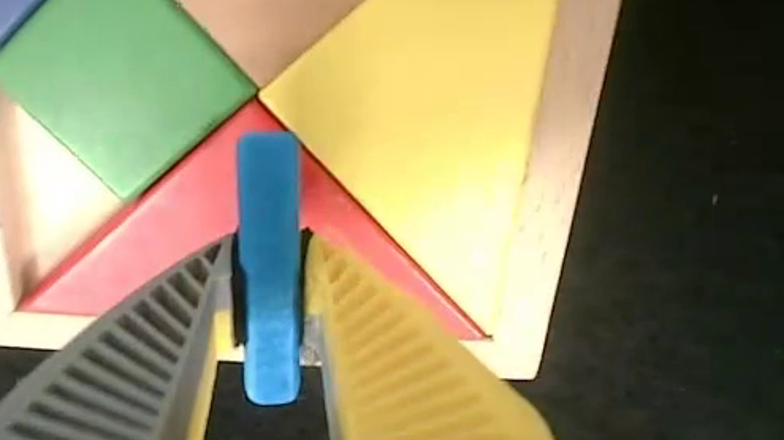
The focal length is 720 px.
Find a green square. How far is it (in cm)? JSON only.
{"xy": [116, 72], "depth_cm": 13.4}
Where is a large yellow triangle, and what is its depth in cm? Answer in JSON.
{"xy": [433, 111], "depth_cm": 13.3}
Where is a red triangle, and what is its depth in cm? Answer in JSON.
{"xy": [156, 238], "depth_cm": 14.8}
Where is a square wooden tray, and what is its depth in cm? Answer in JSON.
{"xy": [559, 140], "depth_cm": 13.3}
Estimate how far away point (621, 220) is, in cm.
14.1
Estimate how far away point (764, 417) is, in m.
0.158
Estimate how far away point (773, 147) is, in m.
0.132
